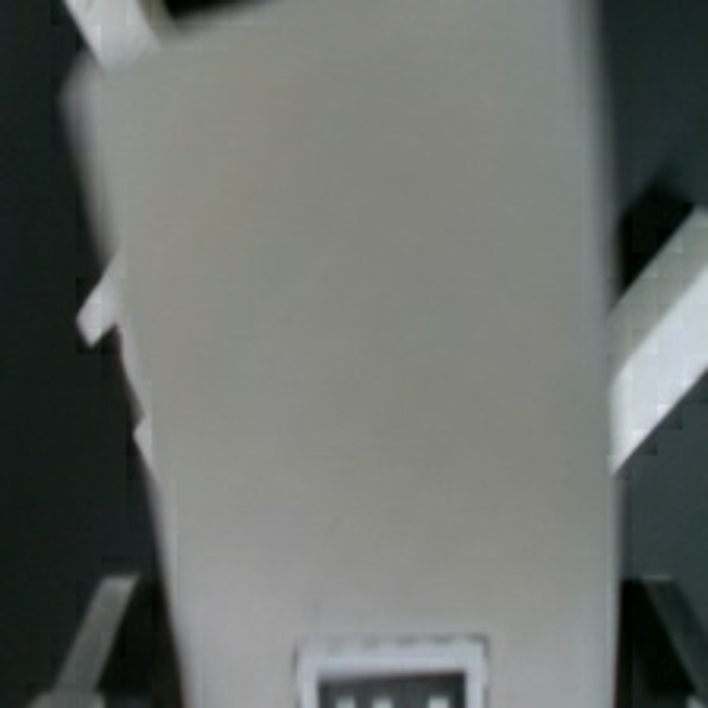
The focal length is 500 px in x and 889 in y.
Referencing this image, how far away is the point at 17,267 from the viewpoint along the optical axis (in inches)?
9.12

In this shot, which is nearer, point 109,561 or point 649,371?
point 649,371

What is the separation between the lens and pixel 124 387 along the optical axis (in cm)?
24.0

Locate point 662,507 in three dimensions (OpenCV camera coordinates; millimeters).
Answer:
(147, 43, 242)

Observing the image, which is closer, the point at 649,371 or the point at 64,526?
the point at 649,371

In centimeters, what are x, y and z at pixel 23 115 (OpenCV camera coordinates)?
(-14.8, -5.8, 22.0)

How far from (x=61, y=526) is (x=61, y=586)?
0.065 feet

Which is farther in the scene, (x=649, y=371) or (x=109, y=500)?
(x=109, y=500)

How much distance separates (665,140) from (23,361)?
0.297 m

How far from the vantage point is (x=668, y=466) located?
23.9cm

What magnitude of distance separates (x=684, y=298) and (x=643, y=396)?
26 millimetres

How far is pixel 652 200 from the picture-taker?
0.717 ft

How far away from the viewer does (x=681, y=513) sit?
24.3 cm

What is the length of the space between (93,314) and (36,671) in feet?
0.402

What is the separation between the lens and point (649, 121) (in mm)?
213

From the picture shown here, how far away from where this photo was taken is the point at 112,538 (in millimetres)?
253

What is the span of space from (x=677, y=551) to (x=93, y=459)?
0.945ft

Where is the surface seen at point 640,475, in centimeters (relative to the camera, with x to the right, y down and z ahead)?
(13.4, 3.4, 24.0)

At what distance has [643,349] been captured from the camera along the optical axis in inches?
7.88

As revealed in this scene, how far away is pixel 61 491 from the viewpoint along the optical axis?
0.819ft

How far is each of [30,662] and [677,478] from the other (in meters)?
0.336
